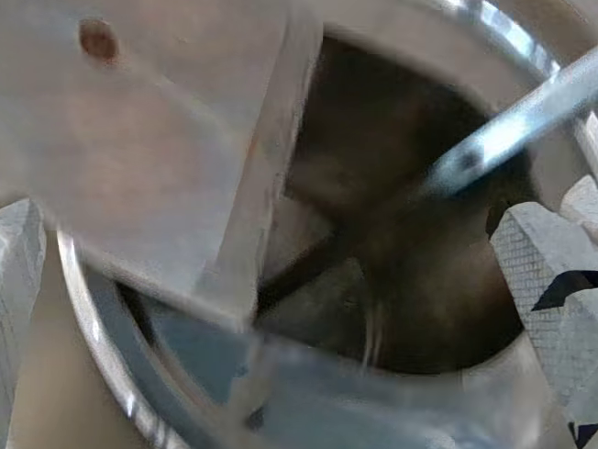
Q1. From the camera, how far is the lid at (x=147, y=140)?
(A) 114 mm (B) 191 mm
A1. (B)

Q2. From the camera's viewpoint, is the spot at pixel (x=412, y=39) closer in than the spot at pixel (x=129, y=215)?
(A) No (B) Yes
A2. (A)

Q3. Could you estimate how far the spot at pixel (x=200, y=432) is from the camera?
(A) 180 mm (B) 51 mm (C) 96 mm (D) 27 mm
A3. (A)

Q4. What's the straight distance from the lid at (x=147, y=140) over to the spot at pixel (x=14, y=118)?
(A) 42 mm (B) 67 mm
A4. (A)

Q5. Is the spot at pixel (x=14, y=118) nearer than 260 mm to the camera or not?
(A) No (B) Yes
A5. (B)

Q6. Estimate depth: the spot at pixel (x=467, y=55).
(A) 282 mm (B) 558 mm
A6. (A)

